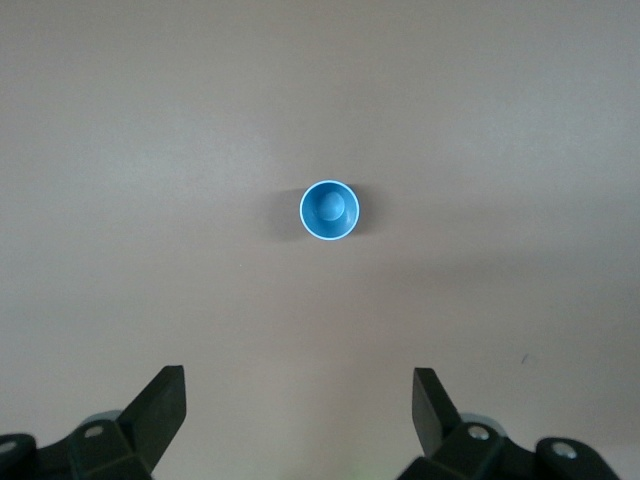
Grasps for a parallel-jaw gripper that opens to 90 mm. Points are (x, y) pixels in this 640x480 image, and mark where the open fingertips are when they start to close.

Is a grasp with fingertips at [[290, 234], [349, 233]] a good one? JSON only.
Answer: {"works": false, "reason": "slips"}

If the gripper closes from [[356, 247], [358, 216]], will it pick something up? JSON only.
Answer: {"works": false, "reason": "finger_hits_object"}

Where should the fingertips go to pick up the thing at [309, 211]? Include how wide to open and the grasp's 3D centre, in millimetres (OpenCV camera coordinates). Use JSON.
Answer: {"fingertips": [[298, 220], [358, 224]], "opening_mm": 90, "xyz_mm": [8, -33, 588]}

